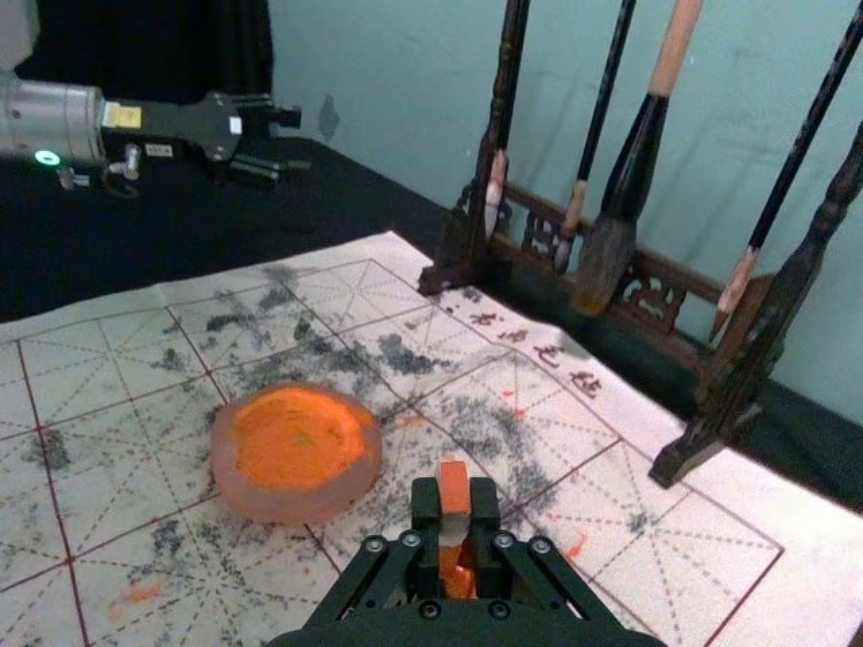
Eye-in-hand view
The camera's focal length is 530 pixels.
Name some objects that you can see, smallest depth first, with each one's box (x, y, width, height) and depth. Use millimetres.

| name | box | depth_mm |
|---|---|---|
| dark wooden brush stand | [419, 0, 444, 488] | 288 |
| round orange dish | [210, 383, 172, 141] | 290 |
| calligraphy brush | [572, 0, 131, 315] | 330 |
| calligraphy brush | [484, 0, 46, 240] | 425 |

